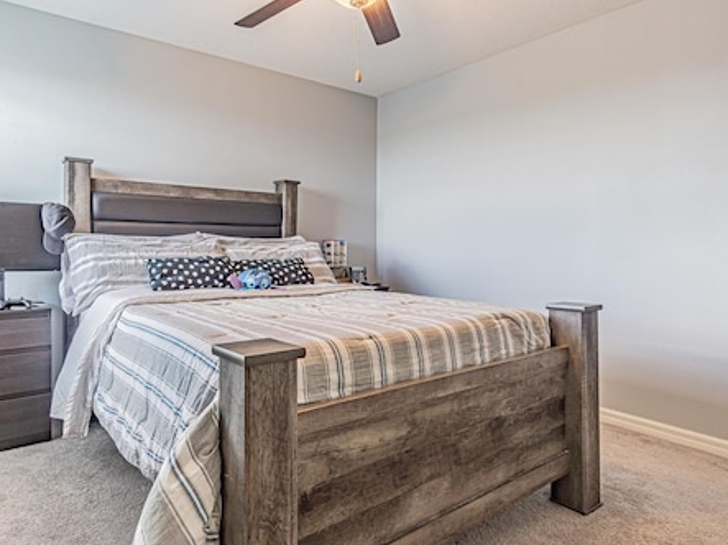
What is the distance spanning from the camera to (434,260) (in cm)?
436

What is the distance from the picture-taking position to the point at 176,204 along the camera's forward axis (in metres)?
3.38

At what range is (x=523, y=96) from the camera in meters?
3.74

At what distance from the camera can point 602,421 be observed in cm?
334

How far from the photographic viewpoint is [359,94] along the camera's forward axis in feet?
15.3

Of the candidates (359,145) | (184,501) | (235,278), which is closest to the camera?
(184,501)

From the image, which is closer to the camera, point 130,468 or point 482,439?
point 482,439

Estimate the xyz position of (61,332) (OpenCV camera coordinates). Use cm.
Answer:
(-197, 39, 295)

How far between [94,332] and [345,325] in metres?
1.34

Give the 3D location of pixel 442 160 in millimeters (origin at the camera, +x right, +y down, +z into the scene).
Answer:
(657, -973, 4272)

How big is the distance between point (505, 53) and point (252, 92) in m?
2.00

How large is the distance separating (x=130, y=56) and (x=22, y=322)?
200cm

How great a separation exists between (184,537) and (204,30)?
10.6 feet

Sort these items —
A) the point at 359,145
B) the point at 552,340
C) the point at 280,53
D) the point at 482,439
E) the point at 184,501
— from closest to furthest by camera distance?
the point at 184,501 → the point at 482,439 → the point at 552,340 → the point at 280,53 → the point at 359,145

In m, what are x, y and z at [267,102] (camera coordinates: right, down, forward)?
(-0.83, -1.44, 4.00)

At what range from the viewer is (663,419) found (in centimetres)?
310

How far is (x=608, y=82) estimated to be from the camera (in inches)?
131

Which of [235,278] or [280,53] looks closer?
[235,278]

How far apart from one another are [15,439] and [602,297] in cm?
359

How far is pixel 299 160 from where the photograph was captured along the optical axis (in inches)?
168

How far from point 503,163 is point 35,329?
11.1 ft

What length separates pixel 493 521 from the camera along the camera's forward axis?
6.52ft

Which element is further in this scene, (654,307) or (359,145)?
(359,145)
